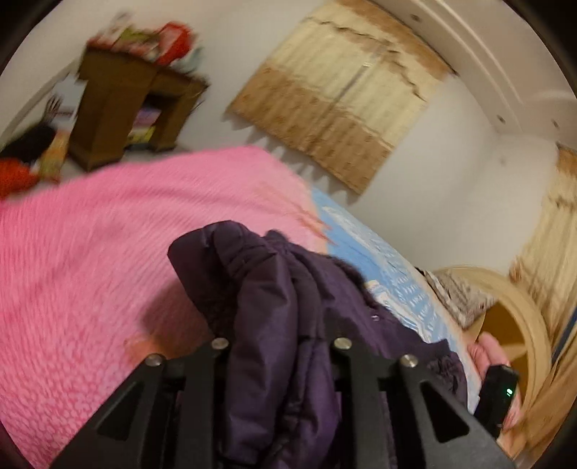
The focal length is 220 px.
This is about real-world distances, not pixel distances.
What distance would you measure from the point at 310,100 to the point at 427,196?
1.572 metres

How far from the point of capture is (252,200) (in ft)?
1.262

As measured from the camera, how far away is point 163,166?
0.271m

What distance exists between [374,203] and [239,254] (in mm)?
2246

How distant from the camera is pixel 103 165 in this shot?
1.060 metres

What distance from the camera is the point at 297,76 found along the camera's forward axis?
1565 millimetres

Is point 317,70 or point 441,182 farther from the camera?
point 441,182

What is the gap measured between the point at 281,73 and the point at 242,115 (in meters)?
0.550

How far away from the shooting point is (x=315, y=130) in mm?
1787

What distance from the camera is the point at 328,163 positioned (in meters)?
1.915

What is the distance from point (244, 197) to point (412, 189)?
7.294 ft

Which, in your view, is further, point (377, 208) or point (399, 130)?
point (377, 208)

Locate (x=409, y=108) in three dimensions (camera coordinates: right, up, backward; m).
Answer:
(1.280, 1.374, -1.589)

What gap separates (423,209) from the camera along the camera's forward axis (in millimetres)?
2043

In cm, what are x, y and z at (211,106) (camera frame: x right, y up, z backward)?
(-68.1, 136.6, -176.3)

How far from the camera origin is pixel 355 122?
5.667 feet

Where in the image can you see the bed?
(90,253)

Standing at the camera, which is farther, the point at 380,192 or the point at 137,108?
the point at 380,192
